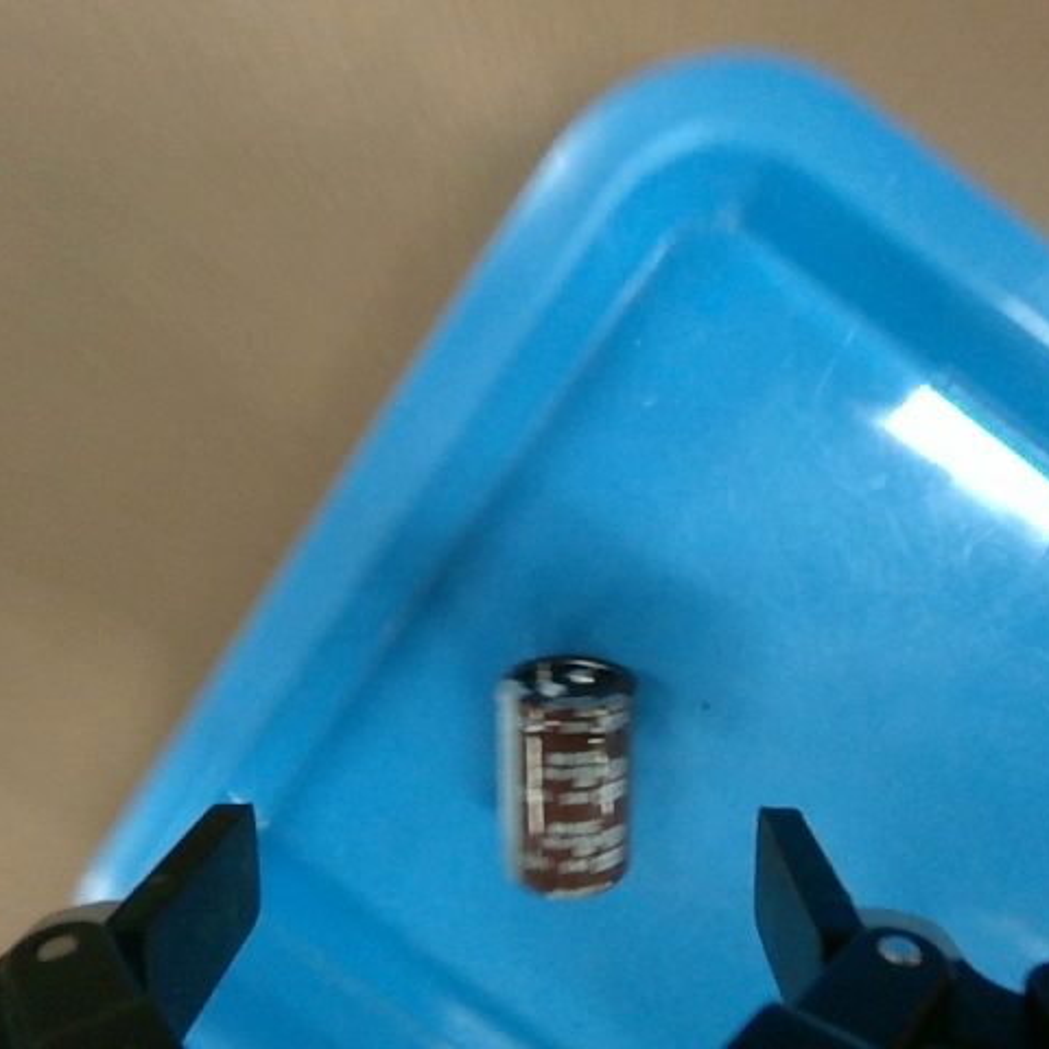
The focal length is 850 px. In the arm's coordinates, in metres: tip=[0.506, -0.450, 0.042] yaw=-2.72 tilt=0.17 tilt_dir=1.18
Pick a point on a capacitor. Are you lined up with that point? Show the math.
Capacitor: pixel (564, 704)
Spot straight below the gripper: (519, 816)
Offset right in the picture ≈ 0.010 m
Offset up in the picture ≈ 0.025 m
Picture right, in the arm's axes = (cos(yaw), sin(yaw)) = (cos(-2.72), sin(-2.72)) = (-0.912, -0.409)
Picture up, in the arm's axes = (-sin(yaw), cos(yaw)) = (0.409, -0.912)
Move = offset right × picture right + offset up × picture up = 0.010 × (-0.912, -0.409) + 0.025 × (0.409, -0.912) = (0.001, -0.027) m
Target = tip + move = (0.506, -0.450) + (0.001, -0.027) = (0.507, -0.477) m
Distance to move = √(0.001² + (-0.027)²) = 0.027 m
Lined up (within 0.02 m)? 0.027 ≥ 0.02, so no
